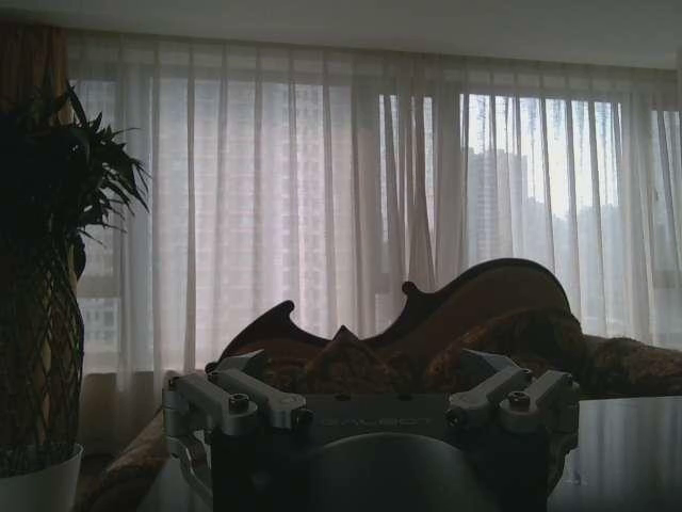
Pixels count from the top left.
If you measured straight from pixel (241, 129) to pixel (654, 139) with a ruler, what would you get? In meters, please. A rough figure will do. Digits only.

2.7

What's the length of the vector from pixel (465, 113) to pixel (157, 271)? In meters, please. A rough figure will do. Digits only.

2.1

Tell me how far into the scene pixel (241, 129) sits, measured from the camera. In meters, please. A rough figure will do. Digits only.

2.4

how far is pixel (487, 220) from pixel (391, 317) in real life
In meters, please. A rough figure will do. Digits only.

0.9

Checking: how far is pixel (183, 312) from my camera right now? In meters, please. A rough figure will do. Digits only.

2.3

